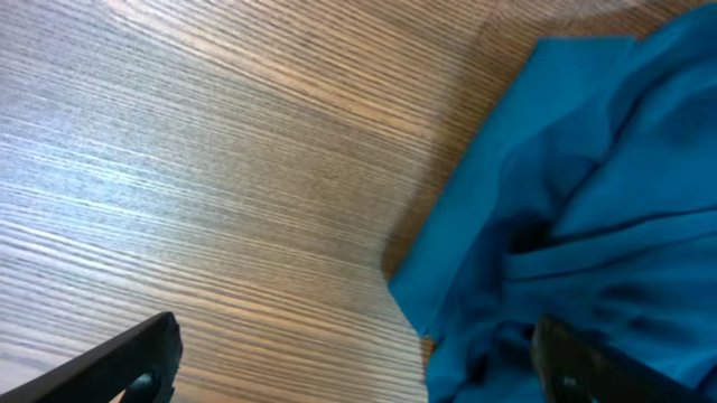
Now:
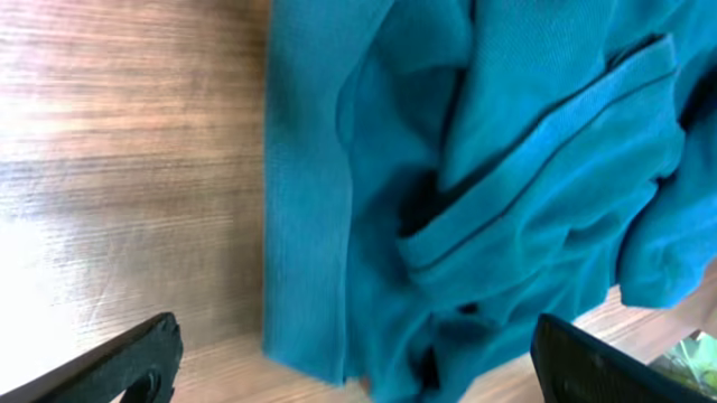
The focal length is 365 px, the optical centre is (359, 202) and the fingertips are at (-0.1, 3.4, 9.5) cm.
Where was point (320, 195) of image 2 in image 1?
[471, 203]
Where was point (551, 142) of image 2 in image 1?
[646, 241]
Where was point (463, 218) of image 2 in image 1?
[556, 259]
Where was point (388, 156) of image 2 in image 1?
[522, 198]
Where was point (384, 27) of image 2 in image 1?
[559, 122]
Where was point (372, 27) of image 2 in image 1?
[551, 121]
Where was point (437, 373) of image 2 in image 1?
[484, 373]
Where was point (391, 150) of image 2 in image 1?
[526, 196]
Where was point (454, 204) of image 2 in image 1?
[554, 247]
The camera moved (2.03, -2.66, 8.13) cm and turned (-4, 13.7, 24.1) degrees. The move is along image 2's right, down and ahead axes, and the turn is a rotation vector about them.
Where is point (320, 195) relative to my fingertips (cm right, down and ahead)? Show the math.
Same point in image 1: (471, 203)
Lens distortion: small
With the camera's turn undone = (471, 203) rotated by (4, -13.7, -24.1) degrees = (369, 152)
Parallax in x = 369 - 320 = 49 px
Pixels from centre = 369 - 359 = 10 px
Depth = (focal length × move right - pixels from centre × move ahead) / parallax = (365 × 2.03 - 10 × 8.13) / 49 = (740.95 - 81.3) / 49 = 659.65 / 49 = 13.5 cm
Right of the camera = (x - centre x) × depth / focal length = (320 - 359) × 13.5 / 365 = -1.4 cm
Down from the camera = (y - centre y) × depth / focal length = (195 - 202) × 13.5 / 365 = -0.3 cm
Offset = (right, down, depth) - fingertips = (-1.4, -0.3, 13.5) - (-0.1, 3.4, 9.5) = (-1.3, -3.7, 4.0) cm
Between the fingers? no
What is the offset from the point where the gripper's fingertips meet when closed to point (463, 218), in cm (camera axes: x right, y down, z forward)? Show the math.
Same point in image 1: (556, 259)
Lens distortion: small
With the camera's turn undone = (556, 259) rotated by (4, -13.7, -24.1) degrees = (457, 170)
Parallax in y = 170 - 218 = -48 px
Pixels from centre = 170 - 202 = -32 px
Depth = (focal length × move down - pixels from centre × move ahead) / parallax = (365 × (-2.66) - (-32) × 8.13) / (-48) = (-970.9 - (-260.16)) / (-48) = -710.74 / (-48) = 14.8 cm
Right of the camera = (x - centre x) × depth / focal length = (463 - 359) × 14.8 / 365 = 4.2 cm
Down from the camera = (y - centre y) × depth / focal length = (218 - 202) × 14.8 / 365 = 0.6 cm
Offset = (right, down, depth) - fingertips = (4.2, 0.6, 14.8) - (-0.1, 3.4, 9.5) = (4.3, -2.8, 5.3) cm
Between the fingers? no
